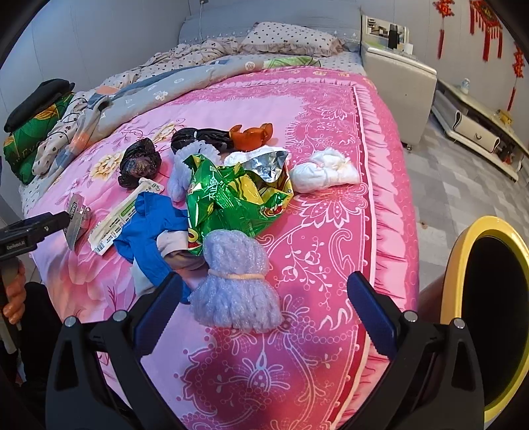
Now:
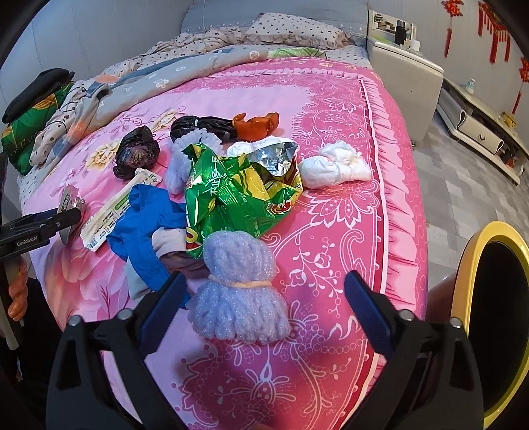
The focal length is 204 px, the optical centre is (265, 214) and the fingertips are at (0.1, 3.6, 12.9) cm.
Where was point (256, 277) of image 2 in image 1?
[250, 270]
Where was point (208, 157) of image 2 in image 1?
[206, 167]
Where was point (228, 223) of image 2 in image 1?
[225, 225]
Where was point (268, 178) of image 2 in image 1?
[262, 184]
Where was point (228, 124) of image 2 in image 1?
[226, 136]
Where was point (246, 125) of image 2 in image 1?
[242, 136]
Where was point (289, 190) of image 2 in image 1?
[280, 195]
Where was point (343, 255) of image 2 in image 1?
[332, 253]
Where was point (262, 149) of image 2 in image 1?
[256, 158]
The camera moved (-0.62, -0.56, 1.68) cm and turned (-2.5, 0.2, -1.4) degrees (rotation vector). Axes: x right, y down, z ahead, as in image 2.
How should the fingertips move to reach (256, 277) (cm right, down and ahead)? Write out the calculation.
Same point in image 1: (250, 270)
Lens distortion: small
With the camera's turn undone = (250, 270) rotated by (2.5, -0.2, 1.4) degrees = (248, 260)
Parallax in y = 260 - 277 = -17 px
Pixels from centre = 260 - 214 = 46 px
Depth = (focal length * move down - pixels from centre * move ahead) / parallax = (204 * (-0.56) - 46 * 1.68) / (-17) = (-114.24 - 77.28) / (-17) = -191.52 / (-17) = 11.3 cm
Right of the camera = (x - centre x) * depth / focal length = (256 - 265) * 11.3 / 204 = -0.5 cm
Down from the camera = (y - centre y) * depth / focal length = (277 - 214) * 11.3 / 204 = 3.5 cm
From the fingertips = (right, down, depth) - fingertips = (-0.5, 3.5, 11.3) - (0.1, 3.6, 12.9) = (-0.6, -0.1, -1.6) cm
Would closing now pinch that exact spot? yes
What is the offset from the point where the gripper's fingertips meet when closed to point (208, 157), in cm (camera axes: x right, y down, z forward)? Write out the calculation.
Same point in image 1: (206, 167)
Lens distortion: small
With the camera's turn undone = (206, 167) rotated by (2.5, -0.2, 1.4) degrees = (206, 156)
Parallax in x = 206 - 208 = -2 px, too small to triangulate
Depth ~ 13.9 cm
Right of the camera ~ -4.1 cm
Down from the camera ~ -4.1 cm
From the fingertips = (right, down, depth) - fingertips = (-4.1, -4.1, 13.9) - (0.1, 3.6, 12.9) = (-4.2, -7.7, 1.0) cm
Would closing now pinch that exact spot? no
